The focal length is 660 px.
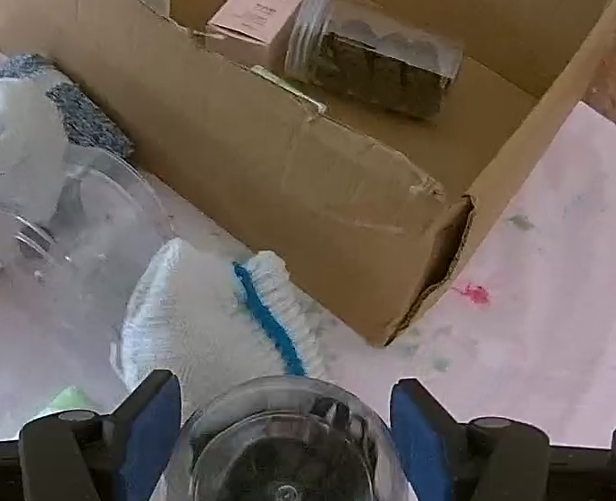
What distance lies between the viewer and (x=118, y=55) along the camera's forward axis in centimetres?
25.8

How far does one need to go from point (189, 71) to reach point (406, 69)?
0.147 meters

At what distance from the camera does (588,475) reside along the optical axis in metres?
0.087

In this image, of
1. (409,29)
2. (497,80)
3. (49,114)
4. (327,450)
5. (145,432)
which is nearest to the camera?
(145,432)

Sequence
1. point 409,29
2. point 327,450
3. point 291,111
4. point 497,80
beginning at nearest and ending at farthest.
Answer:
point 327,450, point 291,111, point 409,29, point 497,80

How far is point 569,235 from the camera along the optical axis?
1.109 feet

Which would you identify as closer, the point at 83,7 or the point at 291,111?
the point at 291,111

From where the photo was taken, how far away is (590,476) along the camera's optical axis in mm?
87

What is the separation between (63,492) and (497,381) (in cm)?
23.9

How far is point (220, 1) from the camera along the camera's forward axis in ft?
1.340

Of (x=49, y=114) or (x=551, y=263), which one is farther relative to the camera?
(x=551, y=263)

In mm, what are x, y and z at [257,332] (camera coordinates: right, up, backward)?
(-17, -27, -216)

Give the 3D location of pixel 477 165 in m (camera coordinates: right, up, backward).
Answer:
(0.093, 0.046, -0.354)

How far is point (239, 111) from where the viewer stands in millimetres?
230

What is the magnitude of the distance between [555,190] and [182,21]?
9.62 inches

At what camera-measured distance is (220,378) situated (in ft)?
0.660

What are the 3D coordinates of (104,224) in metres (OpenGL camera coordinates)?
(-0.075, 0.010, -0.237)

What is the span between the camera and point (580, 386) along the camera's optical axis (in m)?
0.287

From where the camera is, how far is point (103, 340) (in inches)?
10.42

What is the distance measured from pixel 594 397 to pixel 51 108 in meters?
0.267

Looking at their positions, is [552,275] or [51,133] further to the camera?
[552,275]

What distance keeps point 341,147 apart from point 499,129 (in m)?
0.194

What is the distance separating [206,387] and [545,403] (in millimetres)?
161
